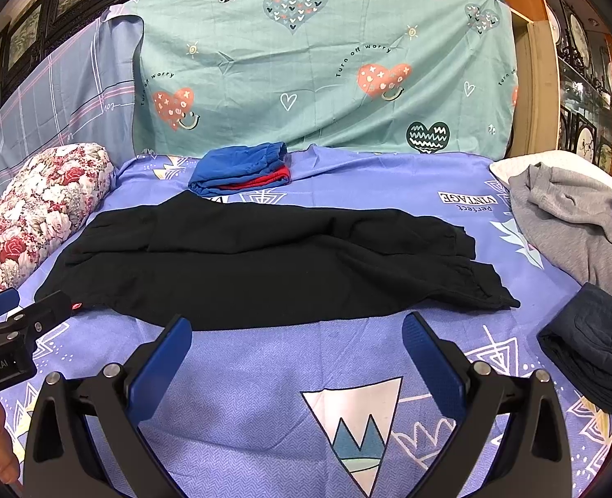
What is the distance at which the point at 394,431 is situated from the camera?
6.20 inches

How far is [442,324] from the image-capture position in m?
0.253

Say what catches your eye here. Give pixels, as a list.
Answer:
- dark garment [589,345]
- gray garment [569,222]

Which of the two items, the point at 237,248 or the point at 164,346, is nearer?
the point at 164,346

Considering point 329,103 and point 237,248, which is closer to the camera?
point 237,248

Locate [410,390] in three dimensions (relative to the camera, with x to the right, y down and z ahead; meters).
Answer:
(0.097, 0.130, 0.192)

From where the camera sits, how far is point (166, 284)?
1.018 ft

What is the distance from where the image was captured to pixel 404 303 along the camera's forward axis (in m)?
0.274

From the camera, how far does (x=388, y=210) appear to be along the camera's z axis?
1.180 feet

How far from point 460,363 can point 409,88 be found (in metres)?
0.752

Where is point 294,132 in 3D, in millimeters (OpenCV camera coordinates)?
(-31, -318, 638)

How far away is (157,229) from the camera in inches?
14.72

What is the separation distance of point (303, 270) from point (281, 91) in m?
0.515

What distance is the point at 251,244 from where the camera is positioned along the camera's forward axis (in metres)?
0.375

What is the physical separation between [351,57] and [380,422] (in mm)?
747

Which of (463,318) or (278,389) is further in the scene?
(463,318)

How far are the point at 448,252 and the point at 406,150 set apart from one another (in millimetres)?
464

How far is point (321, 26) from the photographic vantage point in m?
0.474
